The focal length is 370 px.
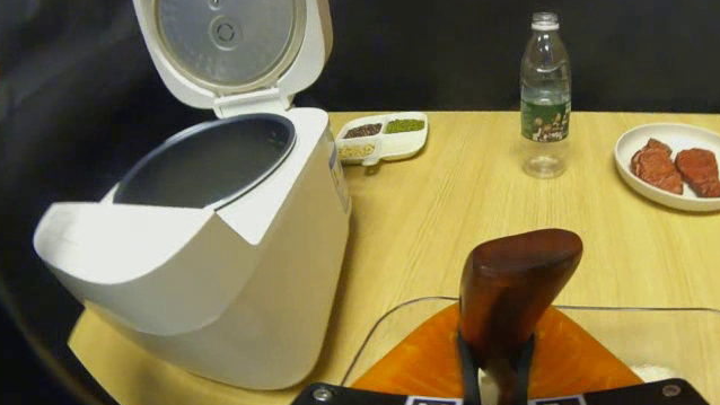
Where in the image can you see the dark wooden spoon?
(516,280)

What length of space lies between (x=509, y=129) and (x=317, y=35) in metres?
0.385

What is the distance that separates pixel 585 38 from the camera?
1.561 feet

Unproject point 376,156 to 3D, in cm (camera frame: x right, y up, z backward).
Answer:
(2.5, 8.1, -56.6)

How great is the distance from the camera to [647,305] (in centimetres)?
22.8

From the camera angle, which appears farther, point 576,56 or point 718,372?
point 576,56

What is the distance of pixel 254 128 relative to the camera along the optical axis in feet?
1.234

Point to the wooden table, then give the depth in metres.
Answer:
[468,201], 0.430 metres

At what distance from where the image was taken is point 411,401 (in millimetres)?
80

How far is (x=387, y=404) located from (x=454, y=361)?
1.28 inches

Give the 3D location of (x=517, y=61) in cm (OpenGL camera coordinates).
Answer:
(27.9, 29.4, -57.0)

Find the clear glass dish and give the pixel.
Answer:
[705, 359]

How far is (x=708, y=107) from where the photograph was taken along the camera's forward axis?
43.0 cm

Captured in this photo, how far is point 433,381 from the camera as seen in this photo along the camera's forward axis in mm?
93

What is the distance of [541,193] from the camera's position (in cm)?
39.9

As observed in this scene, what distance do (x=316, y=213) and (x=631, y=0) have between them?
0.614 meters

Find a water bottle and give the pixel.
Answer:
(544, 94)

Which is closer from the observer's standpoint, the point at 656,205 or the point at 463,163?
the point at 656,205

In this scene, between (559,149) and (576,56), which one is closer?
(559,149)

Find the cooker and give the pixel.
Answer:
[220,269]

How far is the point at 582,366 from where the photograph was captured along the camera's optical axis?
0.085 m

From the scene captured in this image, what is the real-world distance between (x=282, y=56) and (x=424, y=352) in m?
0.340
